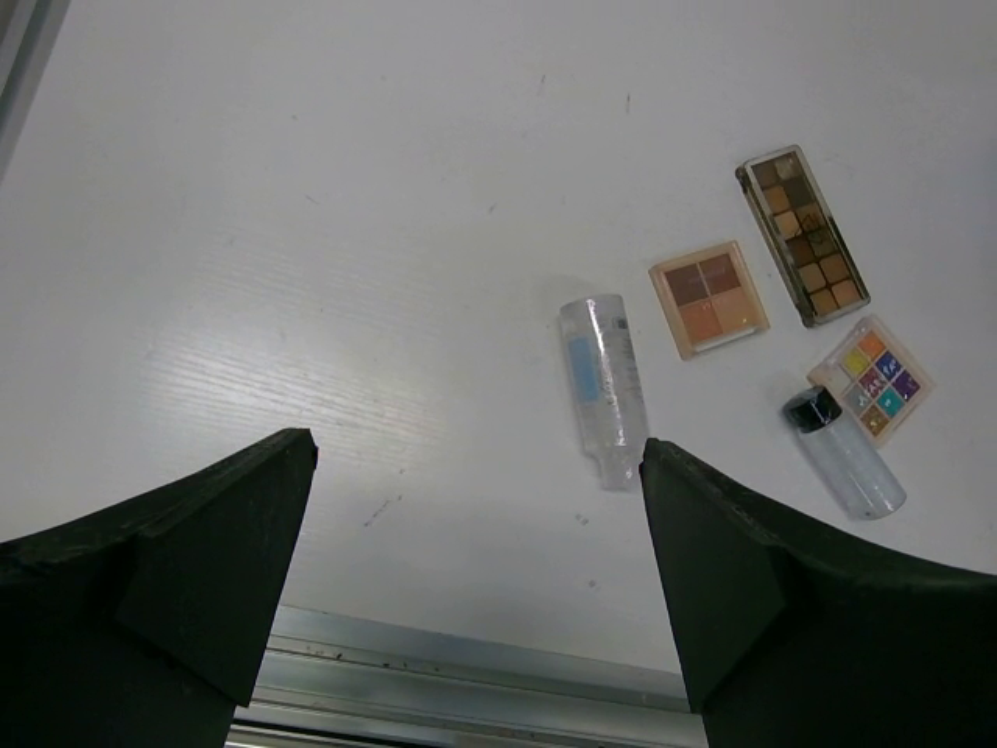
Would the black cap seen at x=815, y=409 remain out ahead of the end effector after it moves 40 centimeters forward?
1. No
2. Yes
1. No
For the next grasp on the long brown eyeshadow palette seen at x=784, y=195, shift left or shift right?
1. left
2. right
2. right
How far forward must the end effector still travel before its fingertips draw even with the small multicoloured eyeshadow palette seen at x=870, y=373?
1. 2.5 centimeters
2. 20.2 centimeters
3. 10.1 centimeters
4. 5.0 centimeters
2. 20.2 centimeters
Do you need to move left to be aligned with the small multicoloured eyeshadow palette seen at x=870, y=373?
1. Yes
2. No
2. No
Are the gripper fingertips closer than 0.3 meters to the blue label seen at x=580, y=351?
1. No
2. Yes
2. Yes
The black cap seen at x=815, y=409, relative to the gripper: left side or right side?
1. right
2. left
1. right
